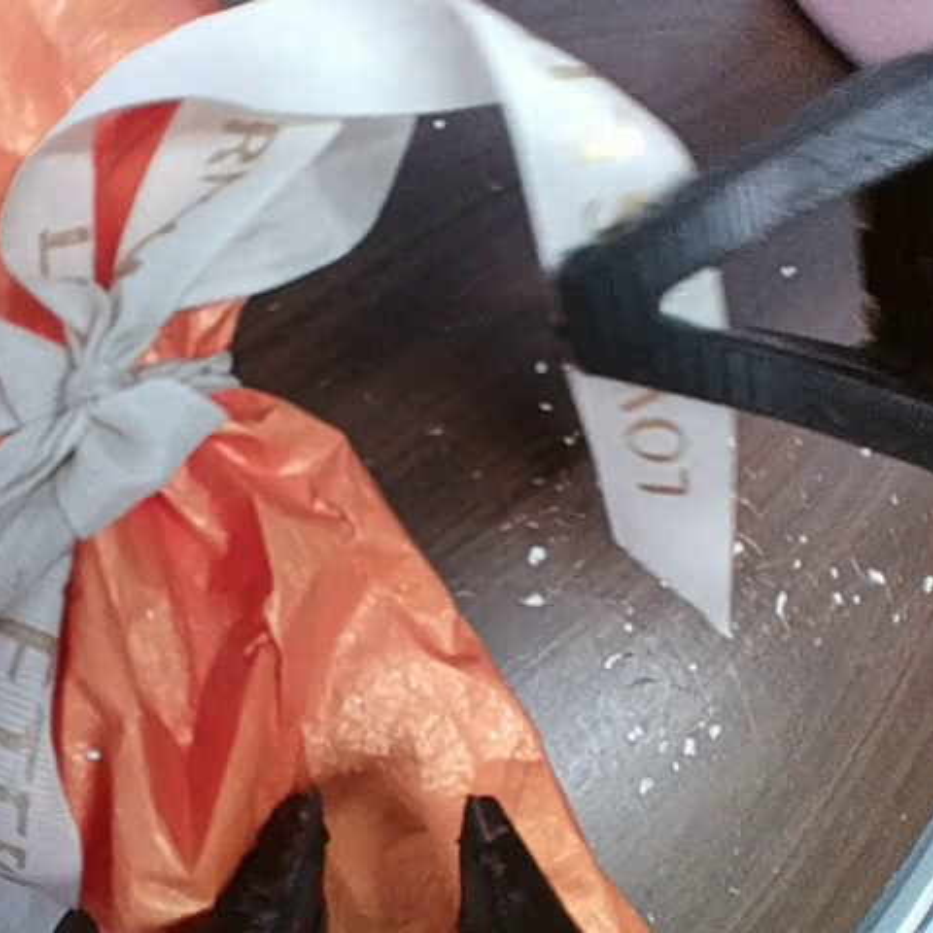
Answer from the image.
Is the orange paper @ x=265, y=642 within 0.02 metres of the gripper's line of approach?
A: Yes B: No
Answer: B: No
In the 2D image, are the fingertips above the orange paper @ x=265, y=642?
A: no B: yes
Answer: A: no
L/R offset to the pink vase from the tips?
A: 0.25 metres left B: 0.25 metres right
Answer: B: 0.25 metres right
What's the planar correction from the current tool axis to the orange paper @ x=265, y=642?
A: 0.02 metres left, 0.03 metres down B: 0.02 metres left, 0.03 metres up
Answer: B: 0.02 metres left, 0.03 metres up
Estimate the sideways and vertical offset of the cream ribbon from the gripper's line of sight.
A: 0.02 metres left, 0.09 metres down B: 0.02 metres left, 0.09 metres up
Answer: B: 0.02 metres left, 0.09 metres up
